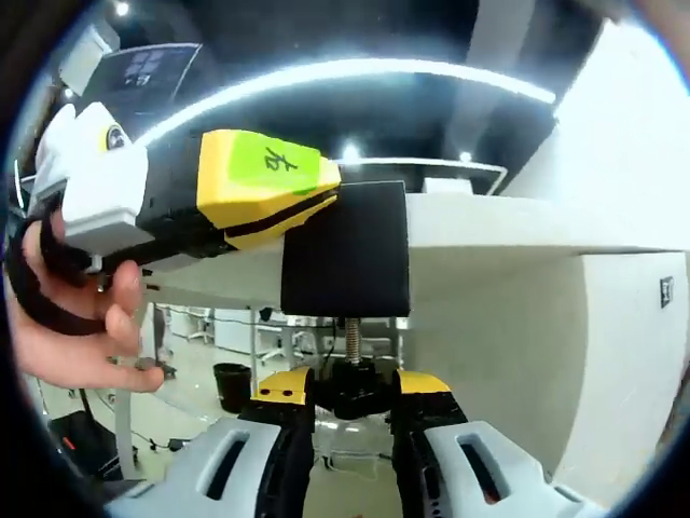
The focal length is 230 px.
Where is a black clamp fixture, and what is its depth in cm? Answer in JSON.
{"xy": [345, 259], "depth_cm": 8.3}
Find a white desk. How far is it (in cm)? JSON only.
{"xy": [507, 231], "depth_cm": 8.2}
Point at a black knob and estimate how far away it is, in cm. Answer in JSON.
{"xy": [350, 392], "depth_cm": 8.8}
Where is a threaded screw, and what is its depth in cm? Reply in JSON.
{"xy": [350, 332], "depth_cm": 9.6}
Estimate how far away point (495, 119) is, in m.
2.06
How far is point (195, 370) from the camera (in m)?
1.43
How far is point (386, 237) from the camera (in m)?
0.08
